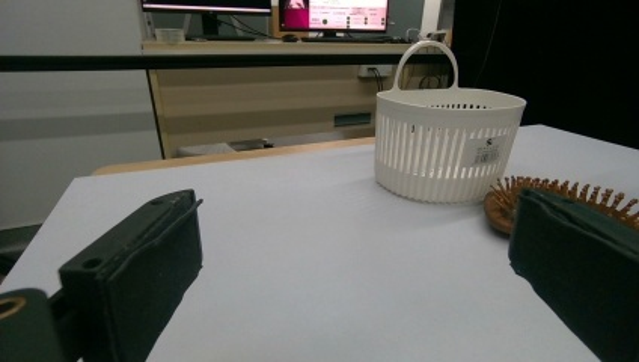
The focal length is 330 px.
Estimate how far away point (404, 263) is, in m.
0.254
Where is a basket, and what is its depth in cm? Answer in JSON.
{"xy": [443, 148], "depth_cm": 31.3}
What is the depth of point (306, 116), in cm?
159.0
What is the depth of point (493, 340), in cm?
19.0
